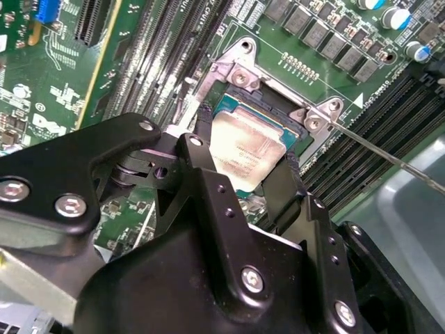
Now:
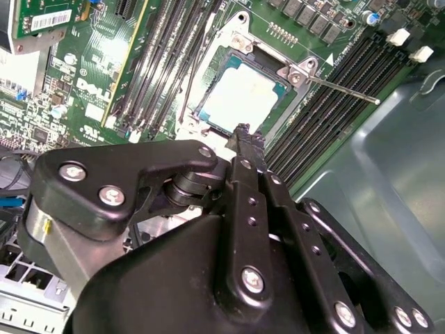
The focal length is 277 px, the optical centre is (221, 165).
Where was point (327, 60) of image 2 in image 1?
[355, 102]
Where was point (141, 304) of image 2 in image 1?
on the gripper
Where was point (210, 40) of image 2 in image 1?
[203, 73]
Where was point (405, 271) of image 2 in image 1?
out of view
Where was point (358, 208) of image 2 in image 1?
hidden
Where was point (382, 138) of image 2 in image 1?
[421, 200]
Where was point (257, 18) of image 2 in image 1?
[267, 47]
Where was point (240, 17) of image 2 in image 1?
[244, 44]
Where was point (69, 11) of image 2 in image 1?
[4, 37]
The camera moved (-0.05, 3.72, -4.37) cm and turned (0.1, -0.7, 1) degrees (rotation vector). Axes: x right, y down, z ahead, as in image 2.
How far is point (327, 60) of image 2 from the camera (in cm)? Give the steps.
In image 1: (355, 102)
Lens distortion: small
Without the rotation = (355, 102) rotated by (-0.1, 0.7, -1) degrees = (358, 100)
Parallax in y = 100 - 60 = 40 px
Pixels from centre = 100 - 165 = -65 px
Depth = (focal length · move down - pixels from centre · move ahead) / parallax = (277 · 3.72 - (-65) · (-4.37)) / 40 = (1030.44 - 284.05) / 40 = 746.39 / 40 = 18.7 cm
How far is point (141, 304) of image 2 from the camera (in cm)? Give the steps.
In image 1: it moves with the camera, so can't triangulate
Estimated depth ≈ 5.3 cm
